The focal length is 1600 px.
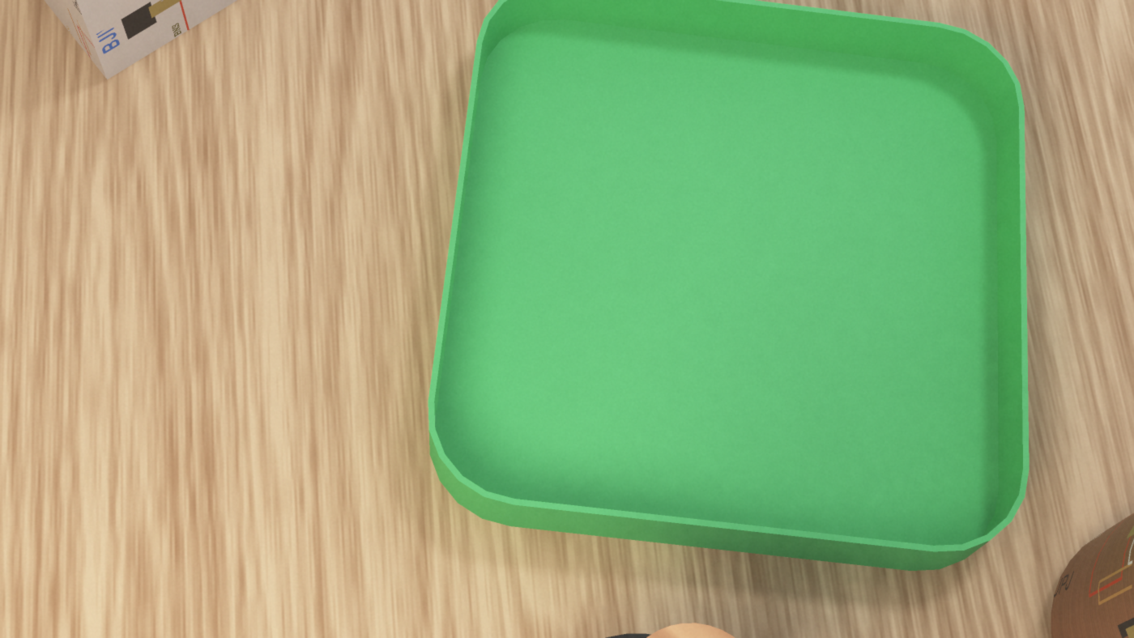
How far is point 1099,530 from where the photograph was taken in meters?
0.58

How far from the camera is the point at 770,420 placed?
1.901ft

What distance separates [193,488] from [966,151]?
0.32m

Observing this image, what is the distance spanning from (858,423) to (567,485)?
0.358 ft

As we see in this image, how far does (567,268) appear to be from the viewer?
1.955ft

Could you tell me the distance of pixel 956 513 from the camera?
571 millimetres

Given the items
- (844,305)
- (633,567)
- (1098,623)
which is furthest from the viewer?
(844,305)

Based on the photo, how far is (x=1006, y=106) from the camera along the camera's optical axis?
617mm

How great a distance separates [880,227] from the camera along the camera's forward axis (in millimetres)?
611

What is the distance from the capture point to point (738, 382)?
22.99 inches

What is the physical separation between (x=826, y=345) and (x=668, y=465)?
7.7 centimetres

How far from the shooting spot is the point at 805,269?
603 millimetres

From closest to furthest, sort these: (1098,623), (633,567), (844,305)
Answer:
(1098,623) → (633,567) → (844,305)

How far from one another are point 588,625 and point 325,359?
13.4 cm

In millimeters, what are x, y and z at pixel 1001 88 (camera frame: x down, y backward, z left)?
(-89, -619, -168)

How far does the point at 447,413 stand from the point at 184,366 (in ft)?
0.32

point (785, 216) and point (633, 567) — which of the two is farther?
point (785, 216)

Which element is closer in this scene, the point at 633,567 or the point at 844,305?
the point at 633,567

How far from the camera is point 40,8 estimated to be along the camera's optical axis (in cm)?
62.4

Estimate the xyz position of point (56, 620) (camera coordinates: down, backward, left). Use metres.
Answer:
(0.102, -0.538, 0.172)

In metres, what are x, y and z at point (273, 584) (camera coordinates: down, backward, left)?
(0.091, -0.548, 0.101)

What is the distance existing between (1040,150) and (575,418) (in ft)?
0.72

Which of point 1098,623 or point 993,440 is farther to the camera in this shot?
point 993,440
